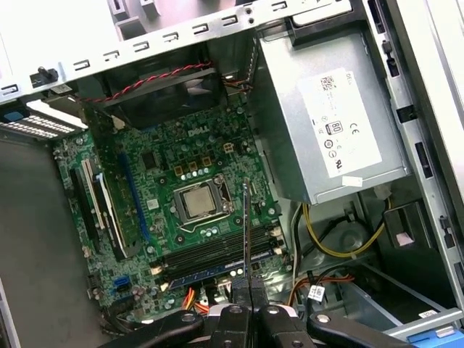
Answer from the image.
Looking at this picture, how long is the processor socket near 201,201?
Answer:
6.7cm
What's the minimum gripper opening that fits around the processor socket near 201,201?
Answer:
4.7cm
